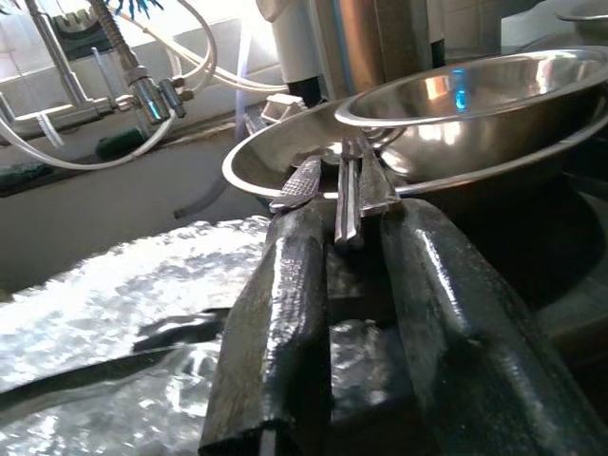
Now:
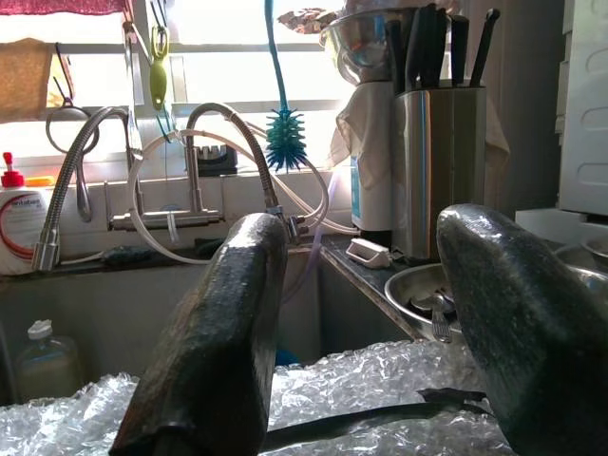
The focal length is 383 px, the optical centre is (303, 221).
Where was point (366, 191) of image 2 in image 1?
[271, 24]
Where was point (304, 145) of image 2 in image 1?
out of view
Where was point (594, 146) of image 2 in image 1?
out of view
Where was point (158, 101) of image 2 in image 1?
out of view
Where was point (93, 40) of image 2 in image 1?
out of view
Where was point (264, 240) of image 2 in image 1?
on the gripper
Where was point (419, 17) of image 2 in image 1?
out of view
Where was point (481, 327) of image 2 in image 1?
on the gripper
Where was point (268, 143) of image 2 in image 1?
out of view
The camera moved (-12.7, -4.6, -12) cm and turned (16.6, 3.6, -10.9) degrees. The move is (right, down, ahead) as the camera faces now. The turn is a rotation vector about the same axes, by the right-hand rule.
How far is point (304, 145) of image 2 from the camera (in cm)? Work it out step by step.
In image 1: out of view, so can't triangulate
Depth ≈ 52.0 cm
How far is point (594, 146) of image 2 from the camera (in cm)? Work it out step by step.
In image 1: out of view, so can't triangulate
Depth ≈ 57.0 cm
